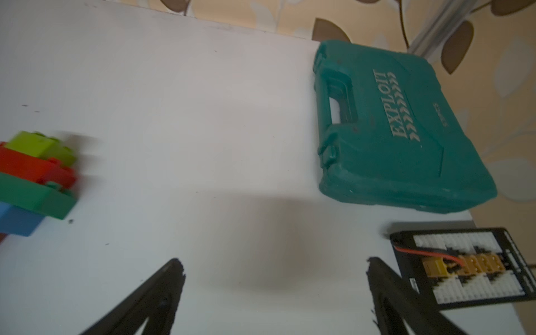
### Quick check: fingertips to the teal tool case seen at (406, 130), along the approach axis, how far? Measure in m. A rough figure will do.
Still 0.16m.

### Gripper-to-teal tool case seen at (406, 130) alignment offset, please. Measure in m. A rough figure will do.
0.16m to the right and 0.02m up, roughly.

